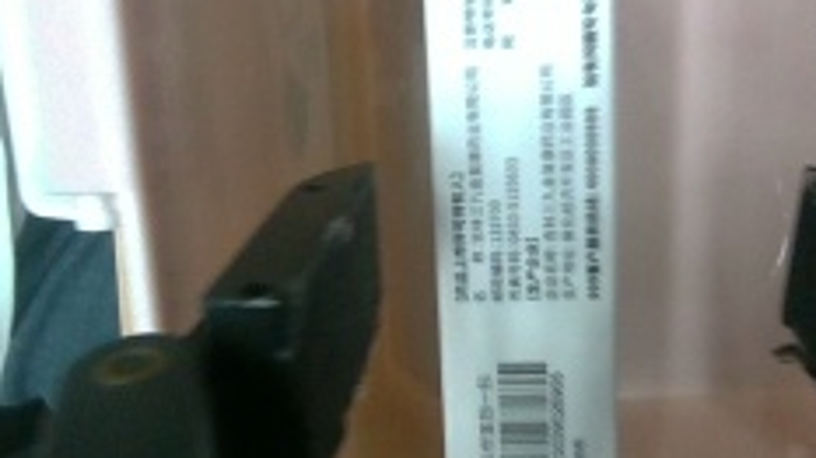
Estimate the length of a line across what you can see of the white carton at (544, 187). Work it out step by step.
Physical size: about 2.6 cm
Opposite edges: (435, 189), (610, 187)
Size in the image = sqrt((610 - 435)^2 + (189 - 187)^2) = 175 px
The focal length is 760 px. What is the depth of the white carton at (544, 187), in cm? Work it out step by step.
Depth = focal length * physical size / size in the image = 760 * 2.6 / 175 = 11.3 cm
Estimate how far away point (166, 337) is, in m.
0.072
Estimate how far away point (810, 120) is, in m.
0.205
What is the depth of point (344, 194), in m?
0.093
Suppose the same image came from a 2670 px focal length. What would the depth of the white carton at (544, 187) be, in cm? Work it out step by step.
Depth = focal length * physical size / size in the image = 2670 * 2.6 / 175 = 39.7 cm
